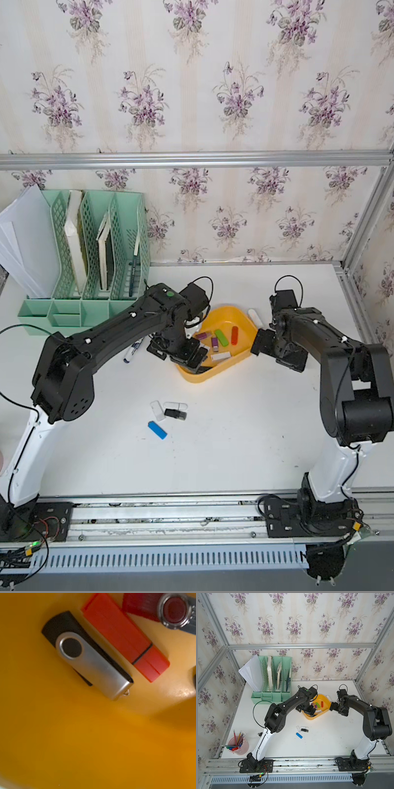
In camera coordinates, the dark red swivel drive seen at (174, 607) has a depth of 9.3 centimeters.
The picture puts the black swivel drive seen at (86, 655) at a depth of 11.4 centimeters.
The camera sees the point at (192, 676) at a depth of 11.4 centimeters.
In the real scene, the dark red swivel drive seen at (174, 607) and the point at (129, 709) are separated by 6.6 centimeters, point to point.
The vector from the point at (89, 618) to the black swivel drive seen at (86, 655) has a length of 1.9 centimeters.
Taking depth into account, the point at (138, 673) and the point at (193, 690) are 3.9 centimeters apart.
